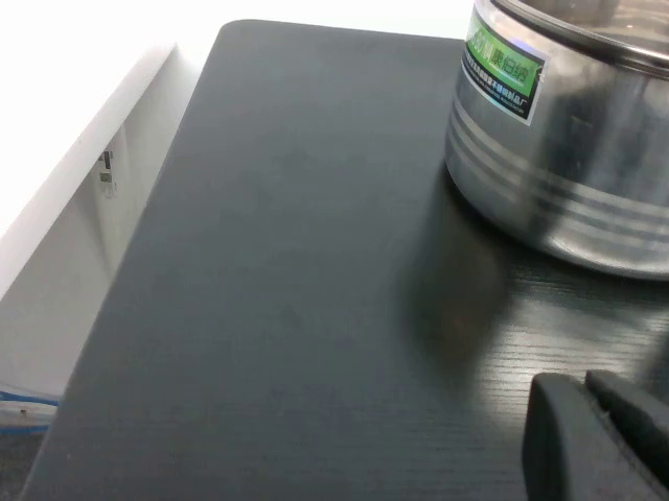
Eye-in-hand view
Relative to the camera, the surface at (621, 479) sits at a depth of 0.078 m.
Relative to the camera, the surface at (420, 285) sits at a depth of 0.311 m.
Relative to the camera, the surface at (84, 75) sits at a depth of 0.547 m.
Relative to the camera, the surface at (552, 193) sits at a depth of 0.308 m.
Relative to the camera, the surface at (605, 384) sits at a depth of 0.105 m.
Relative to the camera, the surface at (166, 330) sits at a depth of 0.271 m.
